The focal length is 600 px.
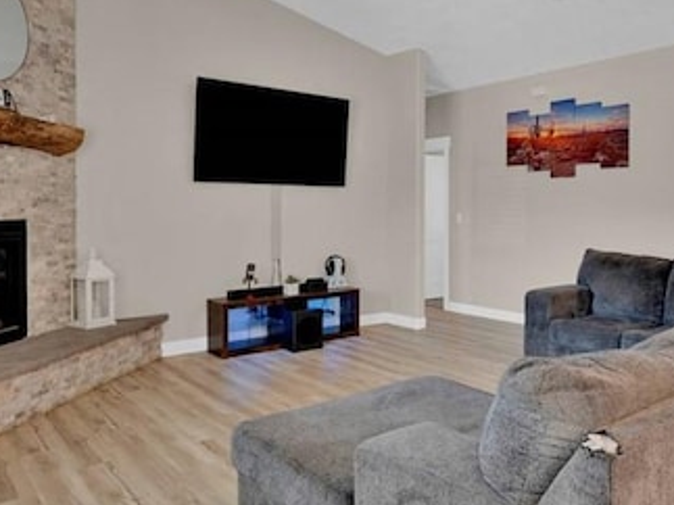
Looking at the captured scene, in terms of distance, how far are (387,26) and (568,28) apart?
1.65 m

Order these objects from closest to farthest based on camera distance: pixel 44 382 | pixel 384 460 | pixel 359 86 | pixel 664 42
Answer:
pixel 384 460
pixel 44 382
pixel 664 42
pixel 359 86

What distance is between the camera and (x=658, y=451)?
1.05 metres

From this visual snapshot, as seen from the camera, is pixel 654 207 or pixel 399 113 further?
pixel 399 113

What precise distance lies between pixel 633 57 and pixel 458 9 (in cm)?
167

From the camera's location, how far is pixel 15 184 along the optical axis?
4179mm

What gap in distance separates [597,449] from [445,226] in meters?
6.34

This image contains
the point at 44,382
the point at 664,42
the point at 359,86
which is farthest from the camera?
the point at 359,86

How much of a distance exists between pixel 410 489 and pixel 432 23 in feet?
15.5

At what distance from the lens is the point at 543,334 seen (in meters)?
3.98

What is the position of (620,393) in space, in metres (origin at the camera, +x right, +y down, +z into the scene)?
(0.57, 0.28, 1.14)

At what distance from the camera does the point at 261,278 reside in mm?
5542

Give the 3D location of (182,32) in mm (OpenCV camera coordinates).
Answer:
(-1206, -1786, 5036)

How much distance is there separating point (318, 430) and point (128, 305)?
3278mm

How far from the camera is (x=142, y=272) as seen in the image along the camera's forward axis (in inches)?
196

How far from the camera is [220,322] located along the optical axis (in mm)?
5045

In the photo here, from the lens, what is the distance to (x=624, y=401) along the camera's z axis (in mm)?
1131

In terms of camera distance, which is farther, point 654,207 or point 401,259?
point 401,259

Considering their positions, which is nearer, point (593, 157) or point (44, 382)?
point (44, 382)

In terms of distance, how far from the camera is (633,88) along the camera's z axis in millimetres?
4994

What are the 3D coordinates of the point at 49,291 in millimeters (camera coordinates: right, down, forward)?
(-1893, 245, 4474)

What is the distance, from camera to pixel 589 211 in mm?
5421

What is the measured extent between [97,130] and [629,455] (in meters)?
4.52
